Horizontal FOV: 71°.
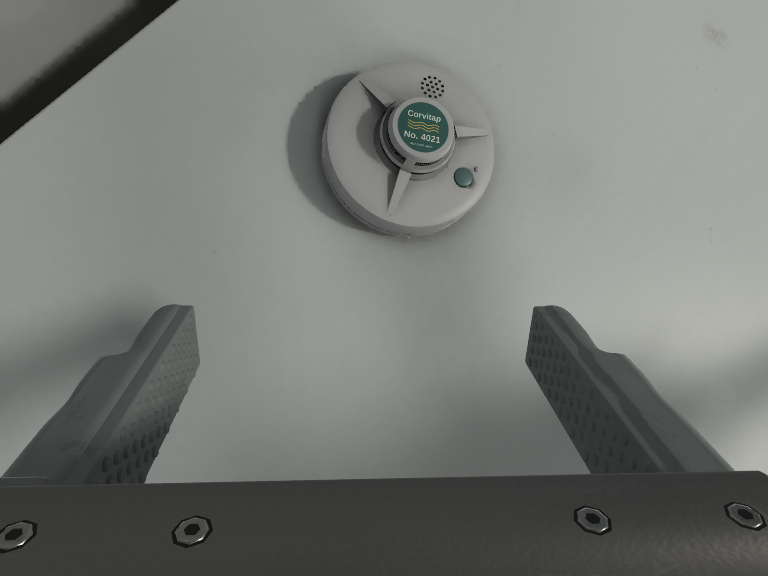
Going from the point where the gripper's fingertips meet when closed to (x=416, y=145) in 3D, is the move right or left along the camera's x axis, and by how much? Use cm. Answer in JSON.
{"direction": "right", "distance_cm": 2.2}

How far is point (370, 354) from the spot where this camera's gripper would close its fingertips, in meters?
0.137

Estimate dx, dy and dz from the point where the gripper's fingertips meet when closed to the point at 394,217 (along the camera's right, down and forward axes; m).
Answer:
(0.011, -0.052, 0.125)

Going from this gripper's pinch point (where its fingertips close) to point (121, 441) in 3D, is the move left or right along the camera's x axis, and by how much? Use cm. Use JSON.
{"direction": "left", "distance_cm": 4.6}

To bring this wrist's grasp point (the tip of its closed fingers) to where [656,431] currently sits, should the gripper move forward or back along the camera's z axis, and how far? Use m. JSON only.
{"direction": "back", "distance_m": 0.057}

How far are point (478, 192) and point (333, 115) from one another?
0.090 meters

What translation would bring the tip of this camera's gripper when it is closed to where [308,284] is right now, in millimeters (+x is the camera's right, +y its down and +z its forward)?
(-36, -16, 133)

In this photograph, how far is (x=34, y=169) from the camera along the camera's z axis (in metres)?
0.275

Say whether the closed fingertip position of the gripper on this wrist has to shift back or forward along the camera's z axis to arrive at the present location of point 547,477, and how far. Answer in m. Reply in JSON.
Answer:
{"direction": "back", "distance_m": 0.087}

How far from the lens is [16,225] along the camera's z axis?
270mm

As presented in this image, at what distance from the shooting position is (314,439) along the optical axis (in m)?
0.286

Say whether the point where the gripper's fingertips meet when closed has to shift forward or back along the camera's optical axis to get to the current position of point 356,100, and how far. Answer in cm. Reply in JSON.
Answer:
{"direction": "forward", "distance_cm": 12.8}

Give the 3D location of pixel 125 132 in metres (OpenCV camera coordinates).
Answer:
(-0.138, -0.083, 0.287)

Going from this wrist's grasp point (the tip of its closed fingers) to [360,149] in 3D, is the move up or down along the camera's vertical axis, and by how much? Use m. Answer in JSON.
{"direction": "up", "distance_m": 0.088}

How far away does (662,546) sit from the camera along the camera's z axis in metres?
0.066

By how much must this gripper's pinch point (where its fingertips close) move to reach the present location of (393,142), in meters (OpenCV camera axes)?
(0.010, -0.089, 0.113)

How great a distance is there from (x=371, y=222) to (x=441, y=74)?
0.094 m

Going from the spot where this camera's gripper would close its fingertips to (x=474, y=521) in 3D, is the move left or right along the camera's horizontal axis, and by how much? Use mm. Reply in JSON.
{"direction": "right", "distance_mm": 17}

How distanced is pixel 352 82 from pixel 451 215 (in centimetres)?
9.1

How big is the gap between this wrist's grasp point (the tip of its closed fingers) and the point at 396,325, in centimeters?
14.1
